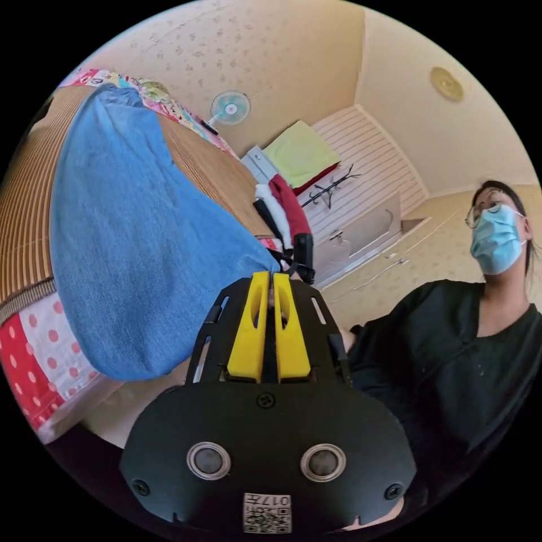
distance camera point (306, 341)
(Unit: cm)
7.3 cm

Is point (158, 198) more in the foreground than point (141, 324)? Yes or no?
No

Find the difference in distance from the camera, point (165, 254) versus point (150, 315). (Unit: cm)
3.3 cm

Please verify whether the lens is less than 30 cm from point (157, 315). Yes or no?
Yes

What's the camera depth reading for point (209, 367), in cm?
6.0 cm

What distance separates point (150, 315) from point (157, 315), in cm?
0.8 cm

